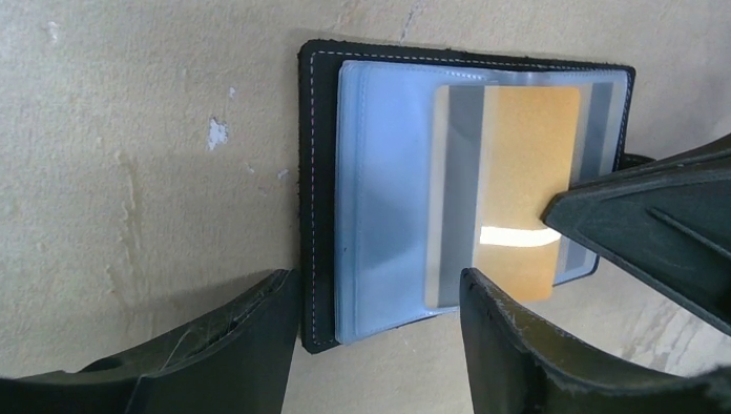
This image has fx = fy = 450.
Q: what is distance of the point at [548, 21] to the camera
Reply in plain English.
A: Approximately 170 mm.
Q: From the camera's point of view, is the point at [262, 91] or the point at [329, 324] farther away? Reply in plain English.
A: My answer is the point at [329, 324].
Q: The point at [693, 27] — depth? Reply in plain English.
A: Approximately 208 mm.
